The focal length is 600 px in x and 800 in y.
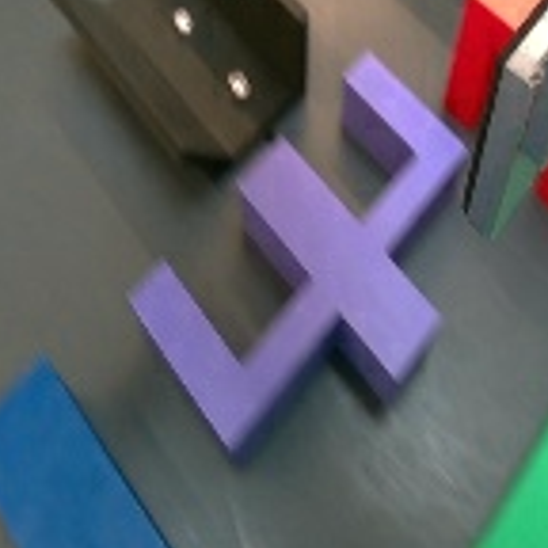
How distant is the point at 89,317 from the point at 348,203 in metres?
0.14

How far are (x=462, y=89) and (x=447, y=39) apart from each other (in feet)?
0.17

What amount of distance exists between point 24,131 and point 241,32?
12.8cm

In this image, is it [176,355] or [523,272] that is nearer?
[176,355]

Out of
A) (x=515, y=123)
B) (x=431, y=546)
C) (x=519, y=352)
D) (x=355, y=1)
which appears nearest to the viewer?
(x=515, y=123)

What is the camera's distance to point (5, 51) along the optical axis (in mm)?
356

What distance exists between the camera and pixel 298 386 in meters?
0.27

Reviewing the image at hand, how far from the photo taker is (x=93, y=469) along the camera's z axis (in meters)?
0.23

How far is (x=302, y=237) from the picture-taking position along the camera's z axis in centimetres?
27.1

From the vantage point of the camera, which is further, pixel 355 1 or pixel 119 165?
pixel 355 1

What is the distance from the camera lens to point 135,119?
33.6 cm

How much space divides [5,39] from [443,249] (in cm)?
27.2

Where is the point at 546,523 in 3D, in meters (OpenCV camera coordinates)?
(0.101, 0.069, 0.220)

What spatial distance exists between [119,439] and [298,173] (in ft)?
0.40

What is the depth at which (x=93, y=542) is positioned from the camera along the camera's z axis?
8.90 inches

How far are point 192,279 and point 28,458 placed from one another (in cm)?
9.6

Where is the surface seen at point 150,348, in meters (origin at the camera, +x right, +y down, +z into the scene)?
(-0.057, 0.025, 0.290)

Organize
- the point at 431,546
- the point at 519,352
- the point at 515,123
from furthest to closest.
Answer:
the point at 519,352, the point at 431,546, the point at 515,123

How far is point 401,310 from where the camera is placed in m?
0.26

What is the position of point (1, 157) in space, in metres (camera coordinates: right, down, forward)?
(-0.147, -0.048, 0.331)

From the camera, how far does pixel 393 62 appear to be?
343mm

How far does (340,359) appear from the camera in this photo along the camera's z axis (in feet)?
0.93

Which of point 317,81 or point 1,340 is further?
point 317,81
